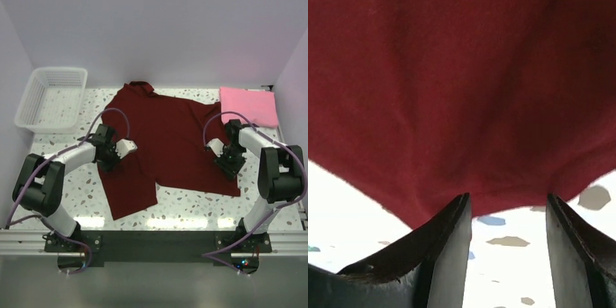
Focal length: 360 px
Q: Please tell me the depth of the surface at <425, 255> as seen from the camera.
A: 8.3 centimeters
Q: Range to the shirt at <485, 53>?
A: 11.2 centimeters
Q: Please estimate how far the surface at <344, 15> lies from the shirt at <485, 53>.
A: 4.5 centimeters
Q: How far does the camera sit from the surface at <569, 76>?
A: 11.1 centimeters
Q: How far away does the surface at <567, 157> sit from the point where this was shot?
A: 13.6 centimeters
